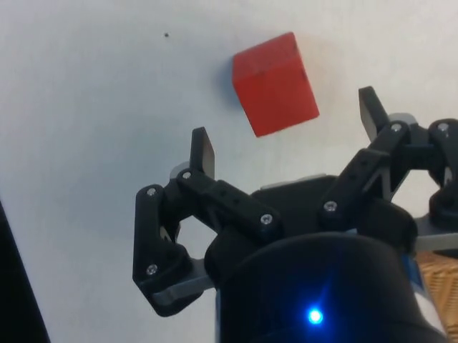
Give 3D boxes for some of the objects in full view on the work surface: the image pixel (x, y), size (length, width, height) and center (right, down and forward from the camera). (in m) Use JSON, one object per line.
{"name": "red cube", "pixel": [270, 82], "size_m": [0.048, 0.047, 0.056], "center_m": [0.033, -0.065, 0.317]}

